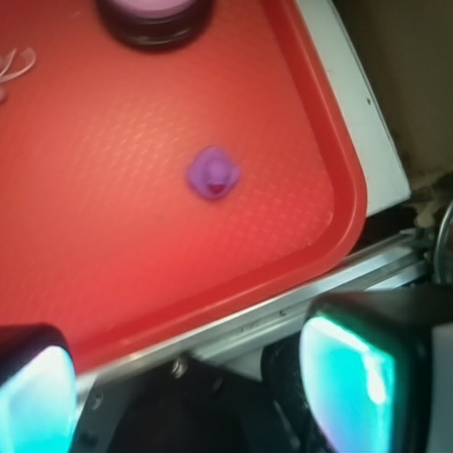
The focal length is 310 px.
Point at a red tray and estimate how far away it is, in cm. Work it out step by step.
Pixel: (96, 209)
Edge pixels: (136, 51), (136, 350)
Apparent size = 350 - 51 = 299 px
Physical size ≈ 23.0 cm
Distance = focal length * physical size / apparent size = 310 * 23.0 / 299 = 23.8 cm
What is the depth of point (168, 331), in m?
0.224
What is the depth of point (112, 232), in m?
0.241
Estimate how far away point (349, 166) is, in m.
0.229
